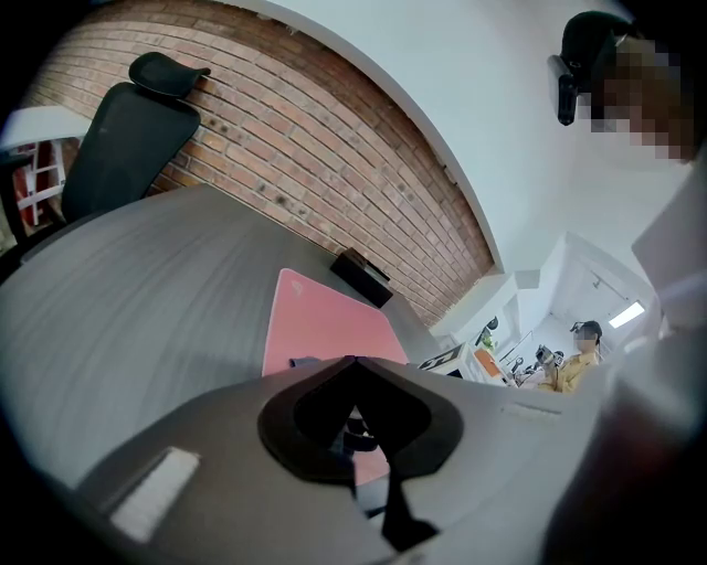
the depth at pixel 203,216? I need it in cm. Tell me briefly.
Measured from the camera, pixel 203,216 is 32.7 cm away.
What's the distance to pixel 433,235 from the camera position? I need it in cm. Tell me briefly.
The camera sees pixel 433,235 at a depth of 87.3 cm.
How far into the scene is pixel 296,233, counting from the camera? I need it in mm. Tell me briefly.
From where the picture was taken, pixel 296,233 is about 681 mm away.
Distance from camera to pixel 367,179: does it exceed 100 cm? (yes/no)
no
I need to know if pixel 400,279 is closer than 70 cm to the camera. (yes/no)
no
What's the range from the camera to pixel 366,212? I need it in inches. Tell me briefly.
The distance from the camera to pixel 366,212 is 28.0 in.
